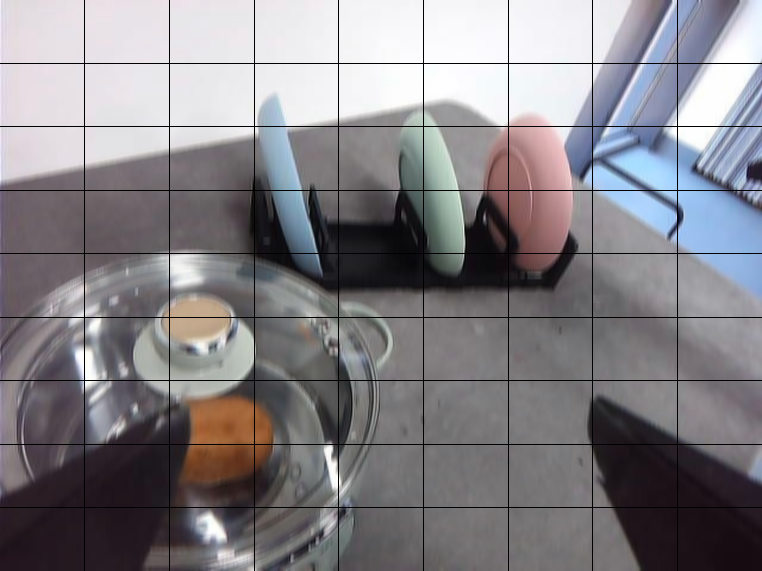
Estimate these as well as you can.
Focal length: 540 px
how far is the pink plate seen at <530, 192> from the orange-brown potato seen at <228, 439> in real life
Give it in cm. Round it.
around 44 centimetres
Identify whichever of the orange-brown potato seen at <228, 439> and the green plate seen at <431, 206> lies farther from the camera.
the green plate
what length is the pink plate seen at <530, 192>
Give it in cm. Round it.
around 19 centimetres
